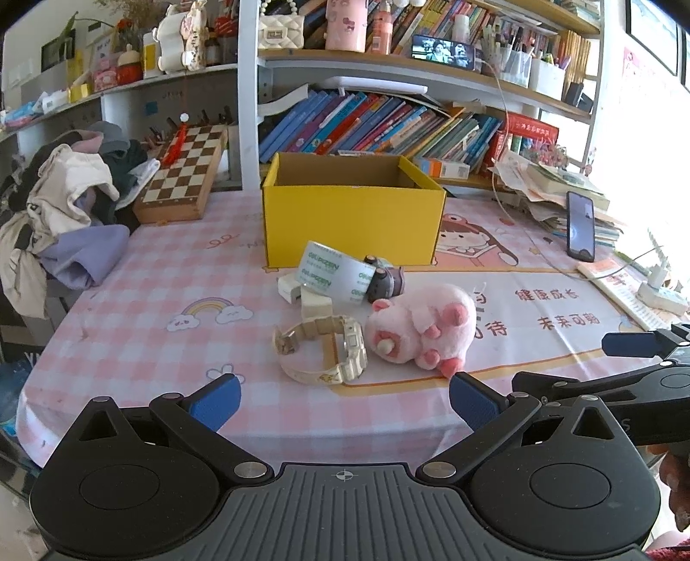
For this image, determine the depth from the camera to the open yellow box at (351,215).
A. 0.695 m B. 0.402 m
B
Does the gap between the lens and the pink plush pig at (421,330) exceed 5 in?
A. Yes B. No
A
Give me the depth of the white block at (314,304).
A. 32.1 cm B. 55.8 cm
A
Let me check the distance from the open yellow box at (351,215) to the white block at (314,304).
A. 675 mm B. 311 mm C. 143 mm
C
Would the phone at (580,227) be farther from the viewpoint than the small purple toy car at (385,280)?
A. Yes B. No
A
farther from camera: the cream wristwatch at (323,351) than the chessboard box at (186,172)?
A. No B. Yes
A
